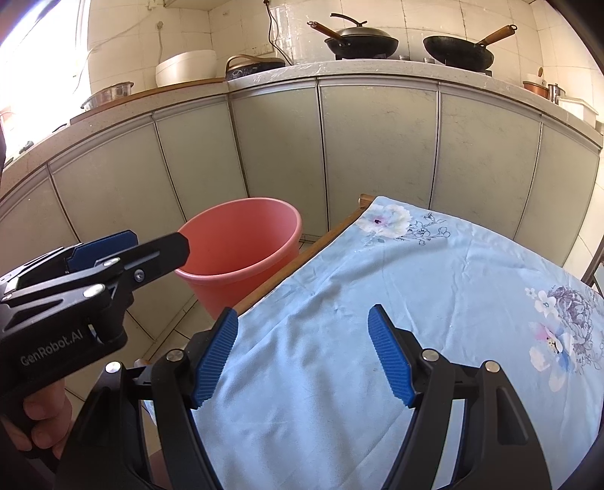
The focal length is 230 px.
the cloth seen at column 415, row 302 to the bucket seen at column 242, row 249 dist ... 14.2 in.
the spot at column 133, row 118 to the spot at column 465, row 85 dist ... 38.2 in.
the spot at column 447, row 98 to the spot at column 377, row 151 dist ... 12.3 in.
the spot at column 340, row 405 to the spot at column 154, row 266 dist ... 6.5 in.
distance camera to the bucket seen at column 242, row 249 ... 18.9 in.
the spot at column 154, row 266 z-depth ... 3.6 in.
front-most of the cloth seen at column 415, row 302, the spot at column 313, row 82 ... The cloth seen at column 415, row 302.
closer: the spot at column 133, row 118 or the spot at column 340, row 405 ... The spot at column 340, row 405.
